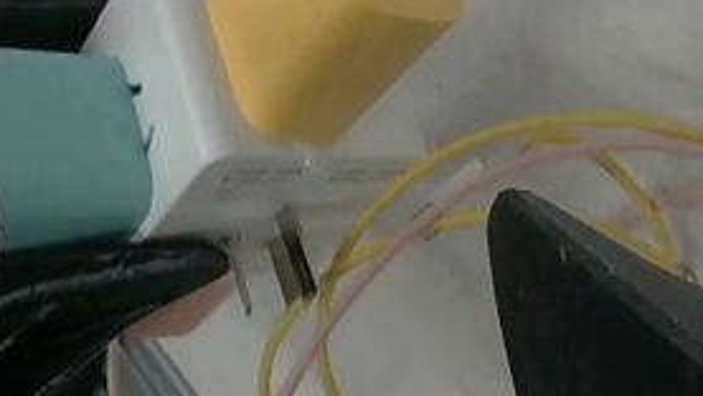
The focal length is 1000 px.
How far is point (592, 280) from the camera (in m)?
0.105
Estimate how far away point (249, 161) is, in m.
0.196
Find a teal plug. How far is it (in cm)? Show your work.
Pixel: (36, 128)
Edge pixels: (31, 52), (31, 244)
Size in pixels = 244 - 52 = 192 px
Physical size ≈ 4.1 cm
Distance = focal length * physical size / size in pixels = 1000 * 4.1 / 192 = 21.4 cm
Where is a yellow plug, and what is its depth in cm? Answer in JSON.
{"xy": [323, 13], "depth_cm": 17.9}
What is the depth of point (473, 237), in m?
0.288
